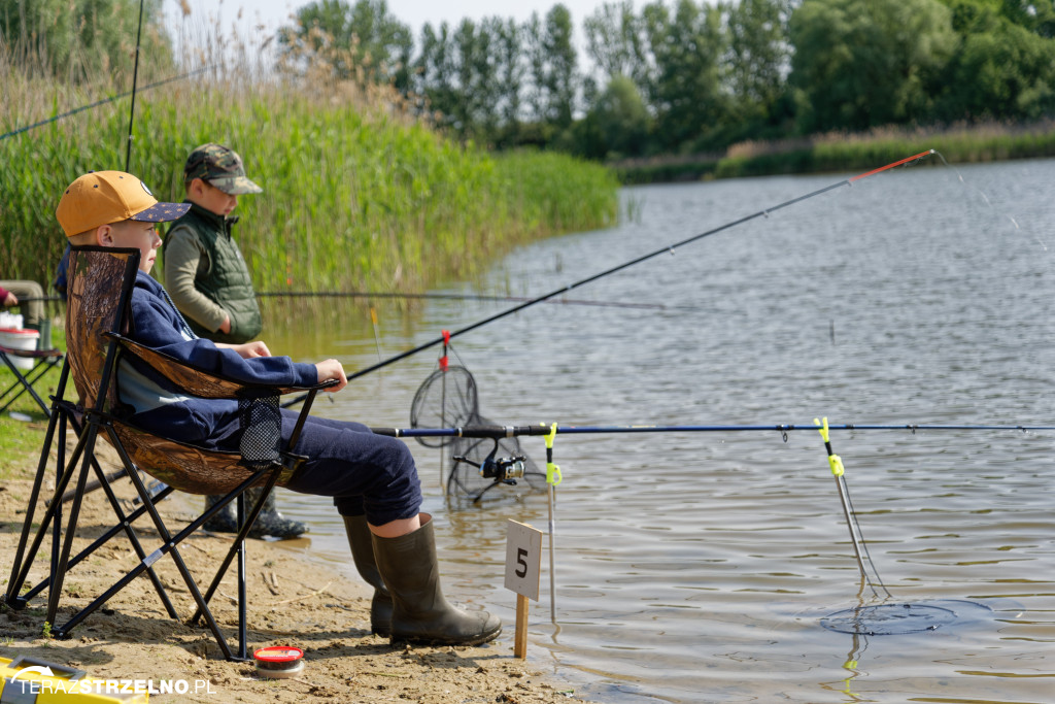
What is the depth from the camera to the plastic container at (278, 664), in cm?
293.2
